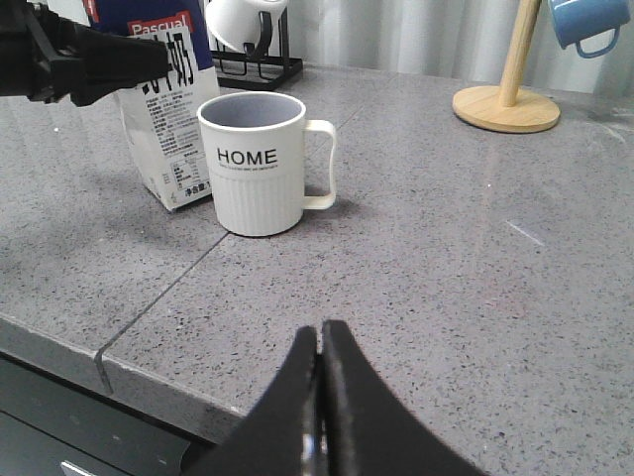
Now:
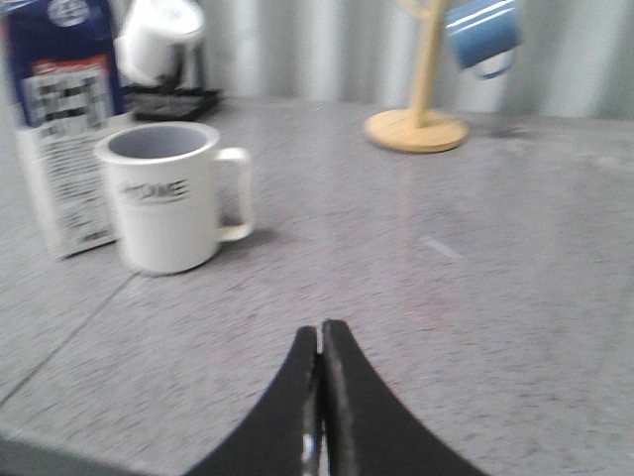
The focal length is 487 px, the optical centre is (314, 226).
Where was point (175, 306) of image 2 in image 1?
[264, 268]
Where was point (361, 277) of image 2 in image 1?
[445, 256]
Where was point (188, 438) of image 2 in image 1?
hidden
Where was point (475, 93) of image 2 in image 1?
[573, 72]
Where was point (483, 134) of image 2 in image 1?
[580, 116]
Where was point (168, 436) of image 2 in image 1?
[261, 388]
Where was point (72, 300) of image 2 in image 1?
[170, 253]
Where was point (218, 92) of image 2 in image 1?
[301, 61]
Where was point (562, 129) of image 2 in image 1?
out of view
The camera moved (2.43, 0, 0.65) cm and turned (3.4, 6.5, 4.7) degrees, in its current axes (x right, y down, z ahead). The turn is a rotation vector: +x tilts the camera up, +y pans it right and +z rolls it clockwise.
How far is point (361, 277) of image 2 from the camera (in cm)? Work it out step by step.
Same point in image 1: (445, 256)
Lens distortion: small
Without the rotation = (445, 256) rotated by (-3.4, -6.5, -4.7) degrees = (391, 276)
Shift in x = 391 - 361 = 30 px
Pixels from centre = 391 - 314 = 77 px
Depth = (focal length · move right - pixels from centre · move ahead) / shift = (487 · 2.43 - 77 · 0.65) / 30 = (1183.41 - 50.05) / 30 = 1133.36 / 30 = 37.8 cm
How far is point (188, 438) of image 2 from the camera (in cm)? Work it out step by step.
Same point in image 1: hidden, so can't triangulate
Depth ≈ 25.9 cm
